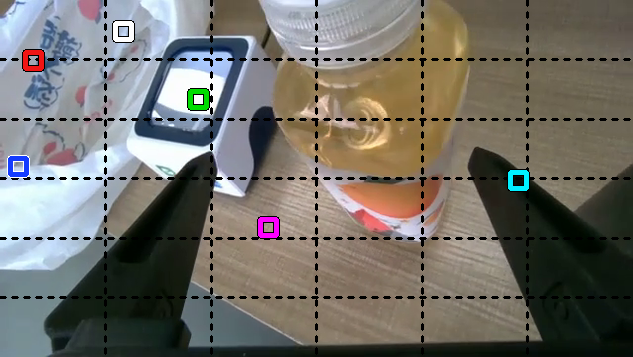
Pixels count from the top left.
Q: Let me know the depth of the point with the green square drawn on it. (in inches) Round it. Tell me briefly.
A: It's 10in away.
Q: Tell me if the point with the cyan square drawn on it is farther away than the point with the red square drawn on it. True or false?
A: false
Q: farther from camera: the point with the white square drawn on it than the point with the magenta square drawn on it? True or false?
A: true
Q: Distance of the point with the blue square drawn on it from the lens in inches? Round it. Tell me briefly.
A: 14in, roughly.
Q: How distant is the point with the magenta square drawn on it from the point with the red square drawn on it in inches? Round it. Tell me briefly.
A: Approximately 14in.
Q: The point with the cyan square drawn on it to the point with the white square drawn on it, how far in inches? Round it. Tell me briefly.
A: Estimated: 19in.
